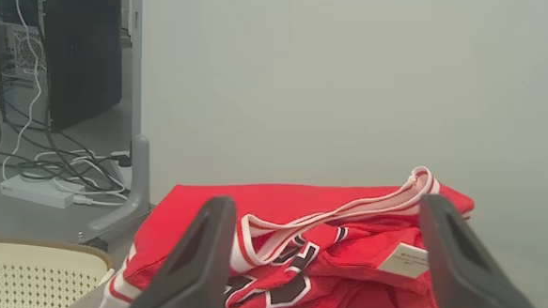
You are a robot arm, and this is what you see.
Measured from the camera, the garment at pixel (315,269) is twenty-eight centimetres away.
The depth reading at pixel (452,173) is seventy-six centimetres.
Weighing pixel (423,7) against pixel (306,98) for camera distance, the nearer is pixel (423,7).
